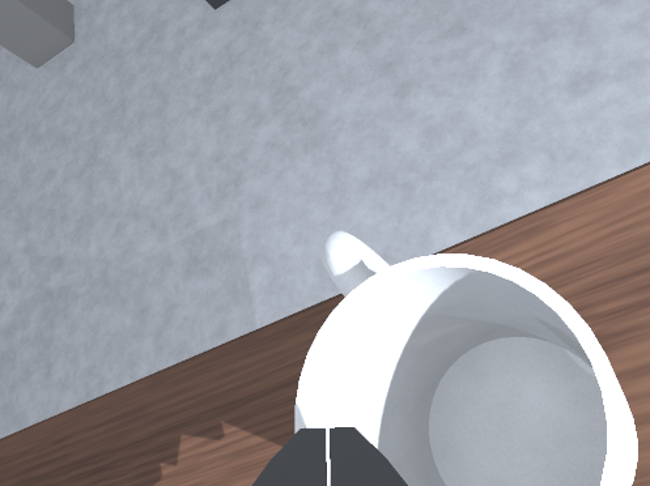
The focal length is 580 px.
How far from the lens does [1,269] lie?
6.413ft

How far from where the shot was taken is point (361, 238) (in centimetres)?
133.1

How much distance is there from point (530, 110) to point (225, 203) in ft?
2.640

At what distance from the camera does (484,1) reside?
4.513 ft

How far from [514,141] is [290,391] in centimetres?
110.6

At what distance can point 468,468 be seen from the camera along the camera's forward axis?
19.6cm

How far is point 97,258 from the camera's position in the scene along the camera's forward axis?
68.65 inches

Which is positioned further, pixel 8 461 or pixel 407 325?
pixel 8 461

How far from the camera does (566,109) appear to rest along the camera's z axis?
1195 millimetres

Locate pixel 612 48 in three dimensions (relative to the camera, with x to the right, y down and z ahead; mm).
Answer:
(597, -403, 1189)

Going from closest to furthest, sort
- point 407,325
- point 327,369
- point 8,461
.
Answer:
point 327,369 < point 407,325 < point 8,461

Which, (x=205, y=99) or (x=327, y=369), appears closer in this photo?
(x=327, y=369)

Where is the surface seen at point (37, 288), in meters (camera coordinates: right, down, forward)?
(-0.909, 0.142, 1.834)

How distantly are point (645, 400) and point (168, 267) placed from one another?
1508 mm

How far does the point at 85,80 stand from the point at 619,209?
2.197 m

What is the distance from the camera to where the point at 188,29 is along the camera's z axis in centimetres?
189.3

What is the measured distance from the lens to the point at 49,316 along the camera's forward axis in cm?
176.2
